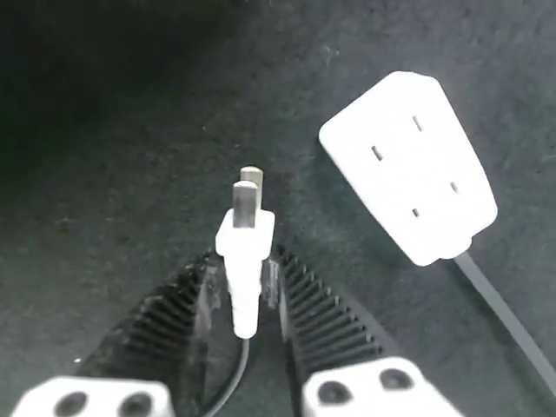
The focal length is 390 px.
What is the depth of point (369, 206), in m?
0.107
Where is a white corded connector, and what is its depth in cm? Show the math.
Position in the image: (244, 236)
Opposite edges: (215, 247), (268, 256)
Apparent size = √((268 − 215)² + (256 − 247)²) = 54 px
Physical size ≈ 1.6 cm
Depth = focal length × physical size / apparent size = 390 × 1.6 / 54 = 11.6 cm
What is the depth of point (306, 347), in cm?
8.8
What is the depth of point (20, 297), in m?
0.122
